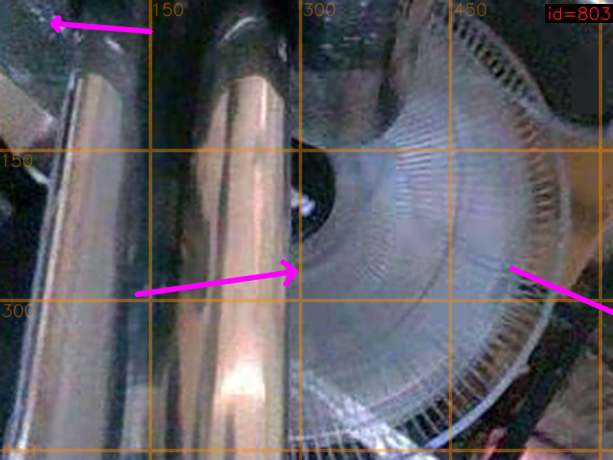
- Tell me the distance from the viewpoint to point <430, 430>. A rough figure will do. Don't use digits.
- seven hundred fifty-nine millimetres
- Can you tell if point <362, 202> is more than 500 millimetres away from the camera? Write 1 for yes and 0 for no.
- 1
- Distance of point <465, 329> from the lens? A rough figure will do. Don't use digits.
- seven hundred sixty-two millimetres
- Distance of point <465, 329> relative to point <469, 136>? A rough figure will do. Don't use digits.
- one hundred sixty-six millimetres
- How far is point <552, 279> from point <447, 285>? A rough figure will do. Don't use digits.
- eighty-nine millimetres
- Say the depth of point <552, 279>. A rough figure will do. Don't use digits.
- seven hundred sixty-one millimetres
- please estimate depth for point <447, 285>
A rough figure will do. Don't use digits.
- seven hundred sixty-three millimetres
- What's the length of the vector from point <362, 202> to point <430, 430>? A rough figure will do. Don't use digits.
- one hundred ninety-eight millimetres
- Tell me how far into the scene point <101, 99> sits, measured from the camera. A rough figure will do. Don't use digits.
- sixty-six millimetres
